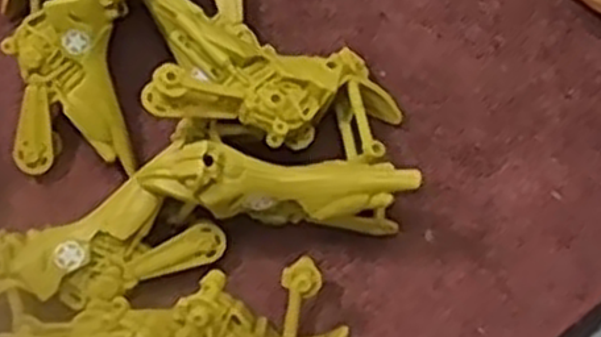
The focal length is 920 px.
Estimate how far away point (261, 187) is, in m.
0.349
